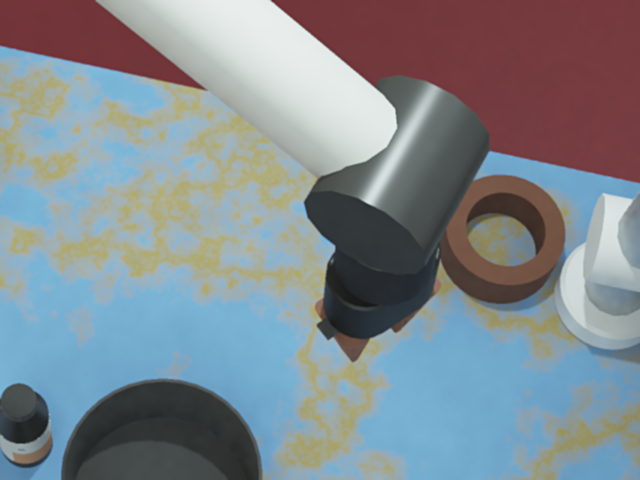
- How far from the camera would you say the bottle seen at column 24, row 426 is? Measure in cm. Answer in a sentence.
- The bottle seen at column 24, row 426 sits about 151 cm away.
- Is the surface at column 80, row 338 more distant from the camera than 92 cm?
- Yes.
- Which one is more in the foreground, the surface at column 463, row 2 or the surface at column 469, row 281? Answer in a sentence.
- The surface at column 469, row 281 is in front.
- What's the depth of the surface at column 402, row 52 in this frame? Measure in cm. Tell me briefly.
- 287 cm from the camera.
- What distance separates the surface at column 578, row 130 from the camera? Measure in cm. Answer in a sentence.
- That's 284 cm.
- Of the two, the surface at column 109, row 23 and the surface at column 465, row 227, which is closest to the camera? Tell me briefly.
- The surface at column 465, row 227, it seems.
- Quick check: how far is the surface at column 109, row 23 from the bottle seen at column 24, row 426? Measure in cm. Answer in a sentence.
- That's roughly 142 cm.
